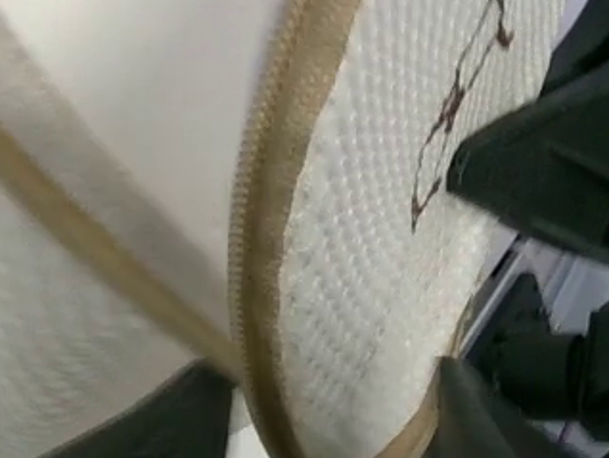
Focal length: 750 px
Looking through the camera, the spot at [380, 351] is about 0.161 m away.
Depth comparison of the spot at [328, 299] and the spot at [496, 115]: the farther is the spot at [496, 115].
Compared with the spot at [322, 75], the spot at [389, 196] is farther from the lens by 0.030 m.
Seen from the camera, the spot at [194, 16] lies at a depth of 0.343 m.
